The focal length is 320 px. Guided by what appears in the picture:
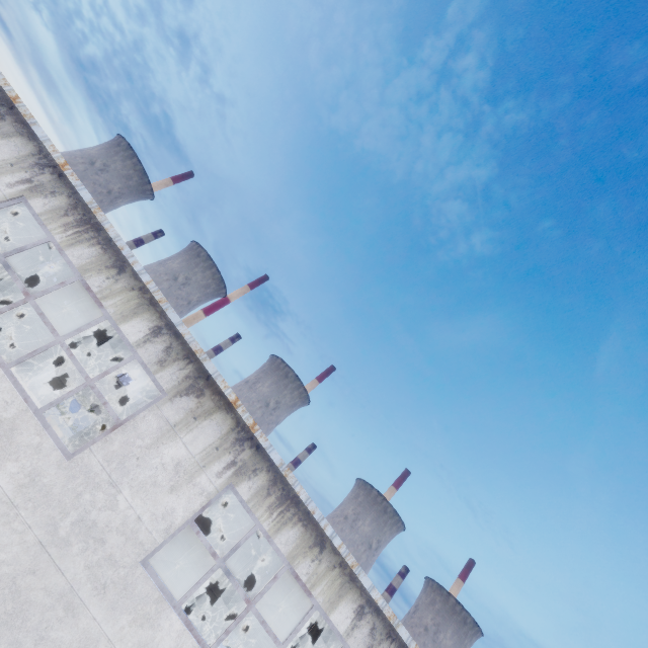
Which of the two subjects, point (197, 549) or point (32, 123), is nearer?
point (32, 123)

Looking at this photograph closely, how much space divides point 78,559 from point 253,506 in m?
3.24

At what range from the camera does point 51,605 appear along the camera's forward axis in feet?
18.7

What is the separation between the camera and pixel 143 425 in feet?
22.8

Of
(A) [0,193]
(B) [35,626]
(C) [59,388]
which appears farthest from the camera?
(C) [59,388]

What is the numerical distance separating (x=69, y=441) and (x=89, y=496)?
1719 cm

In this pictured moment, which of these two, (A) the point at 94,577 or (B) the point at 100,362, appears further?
(B) the point at 100,362

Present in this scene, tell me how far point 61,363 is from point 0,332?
3833 mm

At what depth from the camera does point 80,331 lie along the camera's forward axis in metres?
7.05

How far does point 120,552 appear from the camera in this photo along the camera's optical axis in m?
6.24

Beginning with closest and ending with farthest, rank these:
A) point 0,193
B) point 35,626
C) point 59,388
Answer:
point 35,626, point 0,193, point 59,388

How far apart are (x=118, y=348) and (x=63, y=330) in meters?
3.35

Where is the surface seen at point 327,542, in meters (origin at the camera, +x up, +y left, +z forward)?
(-5.13, -0.08, 7.61)

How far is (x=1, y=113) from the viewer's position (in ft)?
25.1

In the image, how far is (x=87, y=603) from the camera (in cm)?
588

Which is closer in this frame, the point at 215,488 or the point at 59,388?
the point at 215,488

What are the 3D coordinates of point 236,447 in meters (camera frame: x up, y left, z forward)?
(-2.84, 2.02, 7.48)

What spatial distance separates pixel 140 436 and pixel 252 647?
840 inches

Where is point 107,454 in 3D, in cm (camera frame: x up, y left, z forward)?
(-264, 439, 659)

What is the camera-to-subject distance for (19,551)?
18.9 ft

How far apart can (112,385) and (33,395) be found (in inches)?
157

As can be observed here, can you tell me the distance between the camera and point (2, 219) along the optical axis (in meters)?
18.2

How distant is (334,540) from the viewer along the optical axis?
24.0 ft
